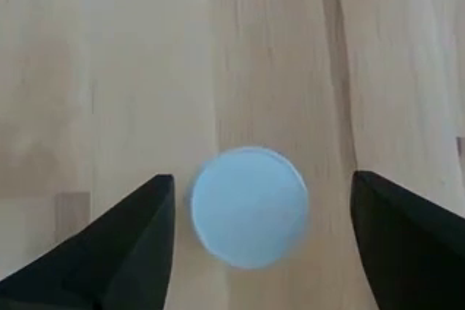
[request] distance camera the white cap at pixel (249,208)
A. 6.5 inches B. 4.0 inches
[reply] B.
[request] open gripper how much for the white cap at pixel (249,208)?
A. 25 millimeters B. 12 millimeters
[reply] A.
